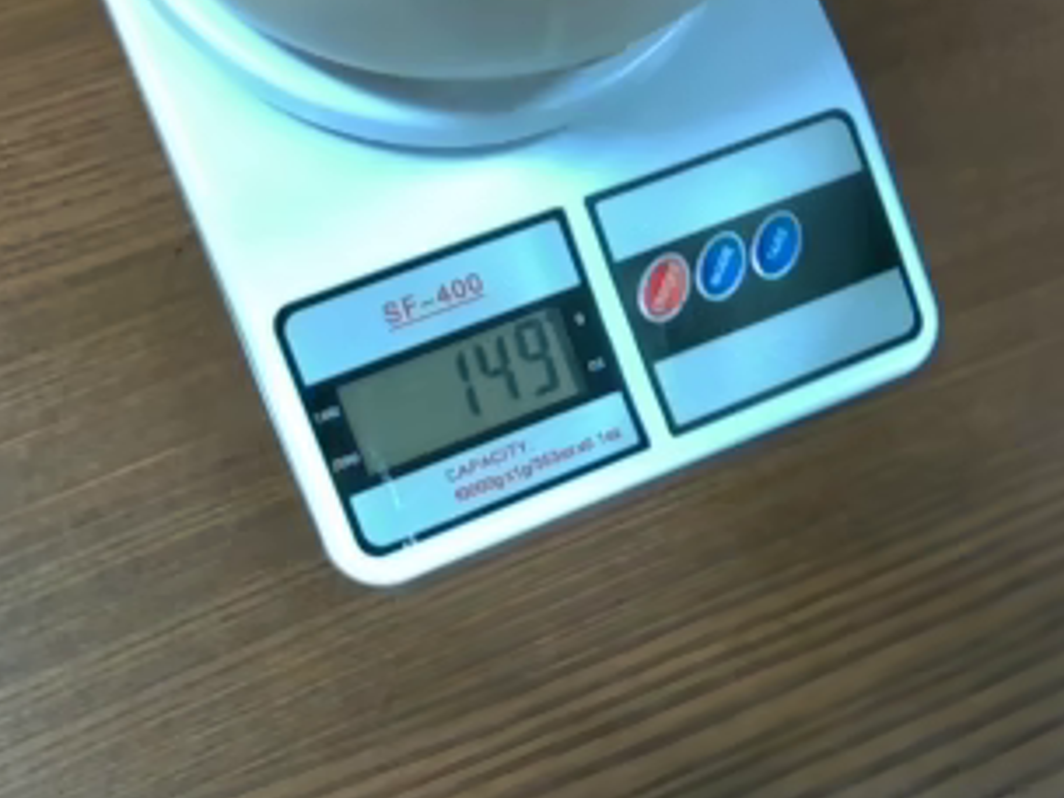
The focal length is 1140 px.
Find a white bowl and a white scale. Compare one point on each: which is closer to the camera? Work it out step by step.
White bowl: at (379, 12), depth ≈ 17.5 cm
White scale: at (575, 274), depth ≈ 24.4 cm
Comparison: 17.5 < 24.4
Closer: white bowl
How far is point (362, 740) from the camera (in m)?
0.248
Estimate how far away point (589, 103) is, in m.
0.239
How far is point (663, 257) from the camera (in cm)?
24.8
